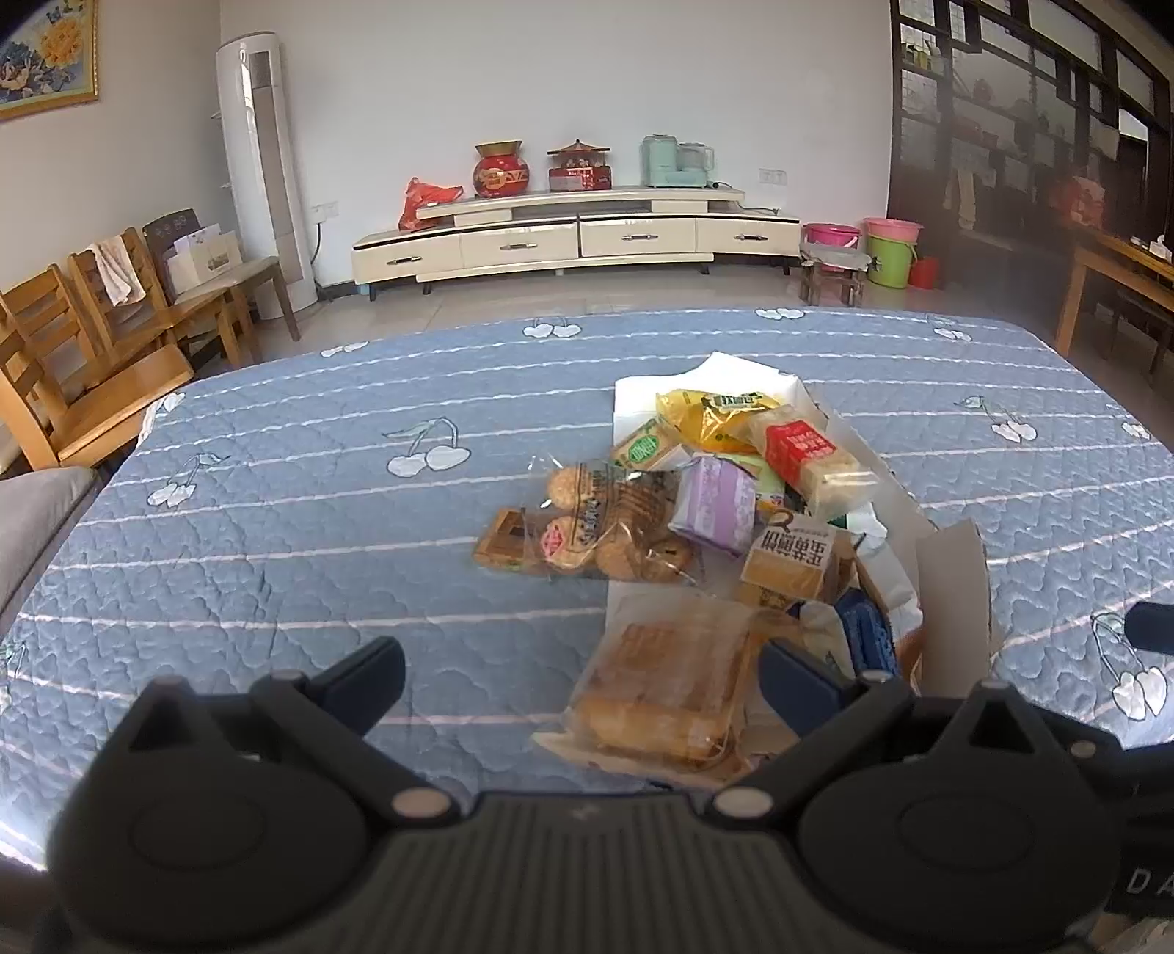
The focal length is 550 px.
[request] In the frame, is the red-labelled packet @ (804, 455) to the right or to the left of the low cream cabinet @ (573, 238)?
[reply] right
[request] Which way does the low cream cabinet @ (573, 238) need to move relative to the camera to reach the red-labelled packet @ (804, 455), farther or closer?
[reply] closer
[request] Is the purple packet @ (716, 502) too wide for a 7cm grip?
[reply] nope
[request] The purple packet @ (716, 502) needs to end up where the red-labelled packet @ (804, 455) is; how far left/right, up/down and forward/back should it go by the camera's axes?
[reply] right: 5.6cm, up: 2.7cm, forward: 2.1cm
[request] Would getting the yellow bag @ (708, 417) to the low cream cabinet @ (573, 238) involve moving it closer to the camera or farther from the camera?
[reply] farther
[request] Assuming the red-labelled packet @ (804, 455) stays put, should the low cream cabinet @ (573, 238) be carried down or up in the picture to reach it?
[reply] down
